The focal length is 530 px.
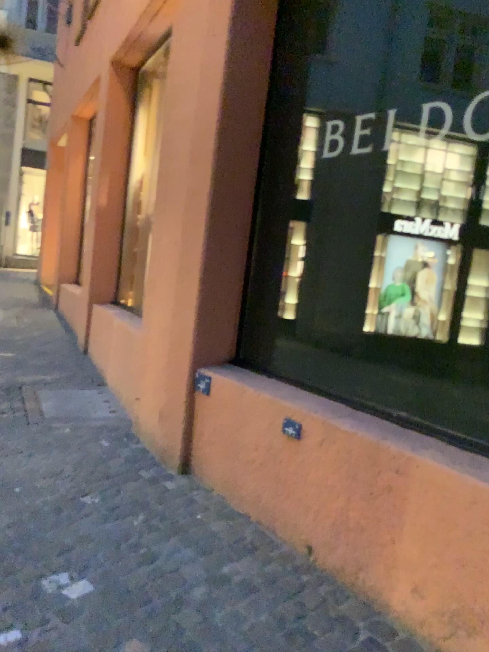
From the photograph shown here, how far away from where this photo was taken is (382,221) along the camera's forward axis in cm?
246

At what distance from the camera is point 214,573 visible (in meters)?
2.19

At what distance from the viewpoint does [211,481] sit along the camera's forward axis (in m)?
2.96

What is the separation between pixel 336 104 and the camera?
2.71 m

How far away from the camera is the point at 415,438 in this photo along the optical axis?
2.10 m

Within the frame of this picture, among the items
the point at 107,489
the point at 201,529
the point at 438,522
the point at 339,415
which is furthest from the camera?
the point at 107,489

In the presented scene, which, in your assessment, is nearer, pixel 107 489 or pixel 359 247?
pixel 359 247

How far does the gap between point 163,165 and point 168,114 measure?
362mm

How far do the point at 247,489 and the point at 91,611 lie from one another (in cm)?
100

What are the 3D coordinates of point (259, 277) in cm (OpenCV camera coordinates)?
(10, -24, 314)

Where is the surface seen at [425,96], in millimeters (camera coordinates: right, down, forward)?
(786, -960, 2303)

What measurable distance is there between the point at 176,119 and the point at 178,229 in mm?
769

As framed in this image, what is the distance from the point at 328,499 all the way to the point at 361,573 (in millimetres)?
307

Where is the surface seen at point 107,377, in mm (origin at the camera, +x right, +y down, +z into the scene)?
(-1262, 537, 4922)

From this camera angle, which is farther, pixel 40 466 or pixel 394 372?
pixel 40 466

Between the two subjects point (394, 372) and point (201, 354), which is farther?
point (201, 354)

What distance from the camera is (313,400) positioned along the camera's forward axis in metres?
2.52

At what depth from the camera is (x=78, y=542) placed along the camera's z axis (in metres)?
2.35

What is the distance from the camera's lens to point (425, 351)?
226cm

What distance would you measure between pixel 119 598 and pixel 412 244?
1853 millimetres

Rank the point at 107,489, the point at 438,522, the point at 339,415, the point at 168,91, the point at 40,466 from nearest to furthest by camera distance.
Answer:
the point at 438,522 < the point at 339,415 < the point at 107,489 < the point at 40,466 < the point at 168,91

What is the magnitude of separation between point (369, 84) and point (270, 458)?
6.11ft

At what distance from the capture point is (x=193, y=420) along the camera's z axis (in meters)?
3.11
